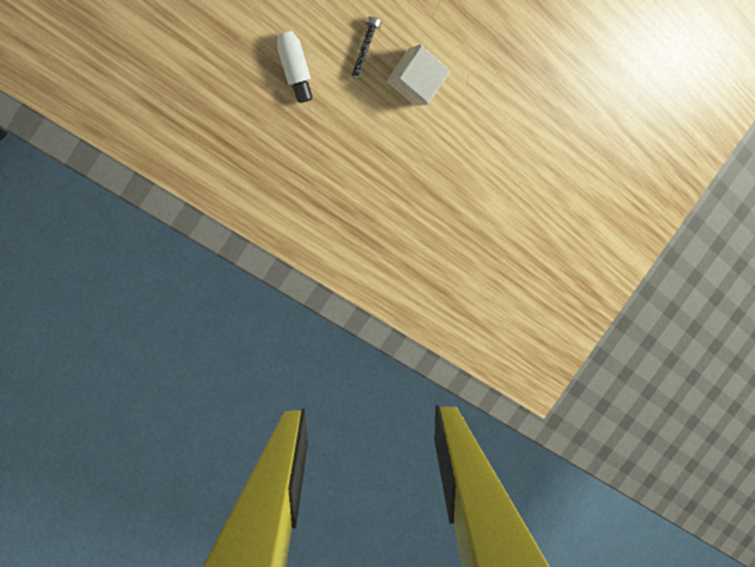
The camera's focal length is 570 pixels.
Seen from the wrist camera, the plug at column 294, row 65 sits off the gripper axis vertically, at 9.8 centimetres up.
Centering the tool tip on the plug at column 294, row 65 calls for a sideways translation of 4.8 centimetres left.
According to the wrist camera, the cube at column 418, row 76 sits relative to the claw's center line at 9.0 centimetres up.
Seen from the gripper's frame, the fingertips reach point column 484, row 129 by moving 9.5 centimetres right, 4.9 centimetres up and 31.8 centimetres forward.
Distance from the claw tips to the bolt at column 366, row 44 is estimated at 31.3 centimetres.
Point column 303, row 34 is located 31.6 centimetres from the end effector's fingertips.
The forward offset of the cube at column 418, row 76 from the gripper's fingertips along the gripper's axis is 27.8 centimetres.
